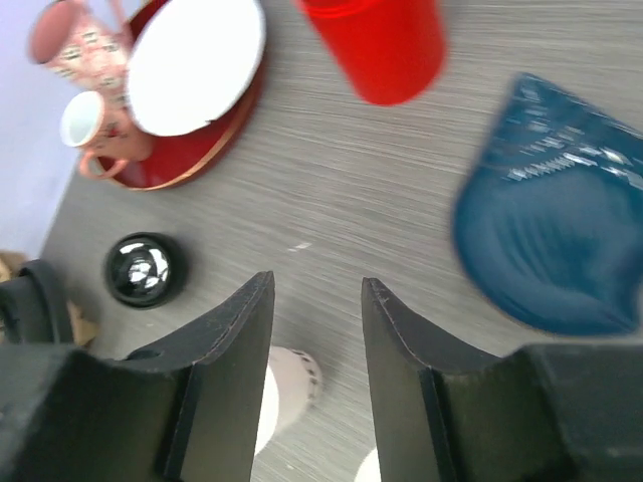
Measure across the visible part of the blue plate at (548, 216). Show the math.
Actual span ≈ 19.9 cm
Edge pixels: (548, 81), (548, 330)
Span in pixels = 330 − 81 = 249 px
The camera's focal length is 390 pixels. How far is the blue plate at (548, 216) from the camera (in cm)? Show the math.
Distance = focal length × actual span ÷ span in pixels = 390 × 19.9 ÷ 249 = 31.2 cm
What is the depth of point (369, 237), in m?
0.39
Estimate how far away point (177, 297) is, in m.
0.47
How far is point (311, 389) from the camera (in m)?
0.35
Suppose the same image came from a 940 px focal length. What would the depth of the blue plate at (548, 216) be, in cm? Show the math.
Distance = focal length × actual span ÷ span in pixels = 940 × 19.9 ÷ 249 = 75.1 cm
